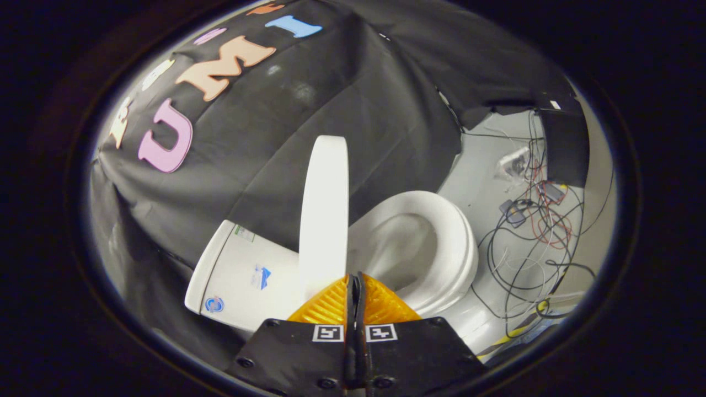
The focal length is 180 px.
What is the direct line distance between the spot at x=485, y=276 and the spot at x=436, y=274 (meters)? roughly 0.371 m
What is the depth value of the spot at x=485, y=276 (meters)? roughly 0.433 m
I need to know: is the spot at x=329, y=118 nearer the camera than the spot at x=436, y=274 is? no
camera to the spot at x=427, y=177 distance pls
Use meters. roughly 0.822 m
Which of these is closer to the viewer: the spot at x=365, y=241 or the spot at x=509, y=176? the spot at x=365, y=241
